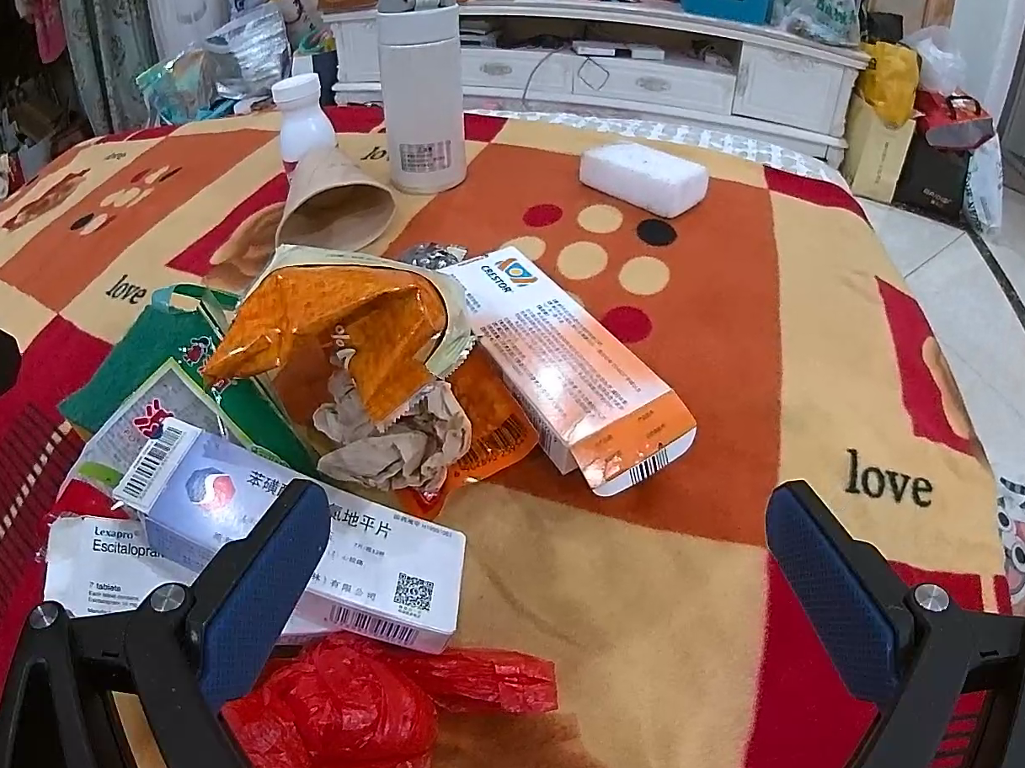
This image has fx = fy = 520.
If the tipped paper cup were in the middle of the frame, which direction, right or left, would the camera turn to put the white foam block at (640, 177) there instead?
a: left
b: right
b

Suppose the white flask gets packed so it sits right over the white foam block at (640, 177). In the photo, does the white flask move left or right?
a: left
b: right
b

